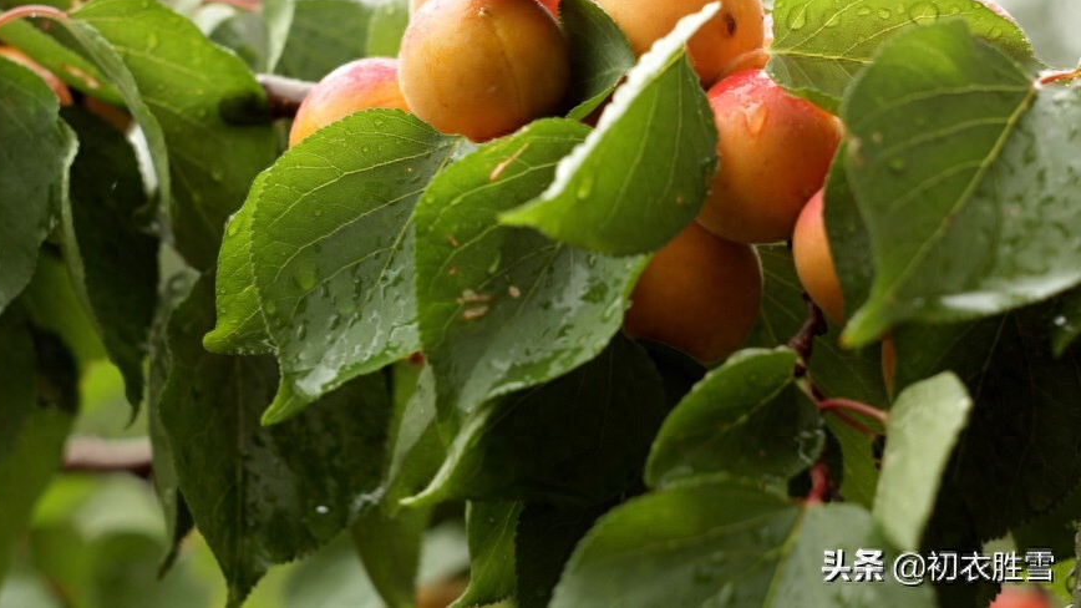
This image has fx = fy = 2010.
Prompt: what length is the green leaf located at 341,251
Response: 2.9 inches.

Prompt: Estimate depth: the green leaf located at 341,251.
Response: 18.8 inches.

